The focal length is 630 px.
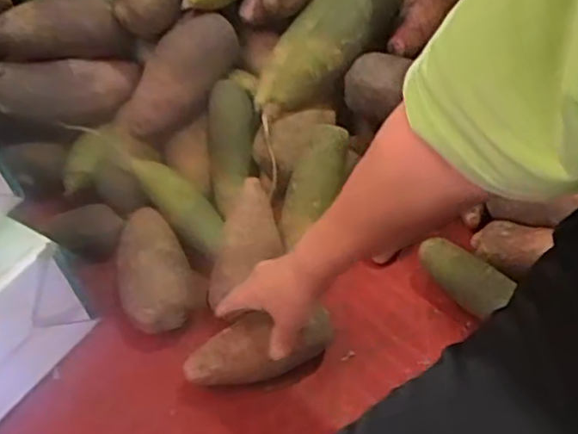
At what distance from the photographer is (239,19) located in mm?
861

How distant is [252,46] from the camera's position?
87.7 centimetres

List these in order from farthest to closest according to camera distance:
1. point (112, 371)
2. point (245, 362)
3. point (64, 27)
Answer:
point (64, 27), point (112, 371), point (245, 362)

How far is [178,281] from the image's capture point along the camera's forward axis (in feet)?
2.337

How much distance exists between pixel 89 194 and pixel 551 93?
0.690m

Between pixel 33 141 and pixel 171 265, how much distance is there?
28.3 centimetres

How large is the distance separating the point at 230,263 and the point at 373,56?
11.73 inches

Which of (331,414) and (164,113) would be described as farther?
(164,113)

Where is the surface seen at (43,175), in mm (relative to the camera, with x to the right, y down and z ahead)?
(-303, -46, 890)

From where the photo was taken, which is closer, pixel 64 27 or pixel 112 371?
pixel 112 371

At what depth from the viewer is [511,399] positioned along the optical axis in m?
0.217

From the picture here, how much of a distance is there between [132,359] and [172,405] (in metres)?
0.073

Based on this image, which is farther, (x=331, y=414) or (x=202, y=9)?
(x=202, y=9)

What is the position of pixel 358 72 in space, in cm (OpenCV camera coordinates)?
(8.5, -16.3, 74.8)

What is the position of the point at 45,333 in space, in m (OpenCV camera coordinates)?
(-0.250, 0.127, 0.711)

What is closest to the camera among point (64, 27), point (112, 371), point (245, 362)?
point (245, 362)

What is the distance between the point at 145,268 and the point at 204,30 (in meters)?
0.306

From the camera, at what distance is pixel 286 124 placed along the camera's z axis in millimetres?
796

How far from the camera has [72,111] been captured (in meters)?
0.868

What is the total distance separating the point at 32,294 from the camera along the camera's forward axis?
673 mm

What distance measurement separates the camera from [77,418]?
69.7 cm

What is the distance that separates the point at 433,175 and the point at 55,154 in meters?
0.638

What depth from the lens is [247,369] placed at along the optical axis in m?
0.664
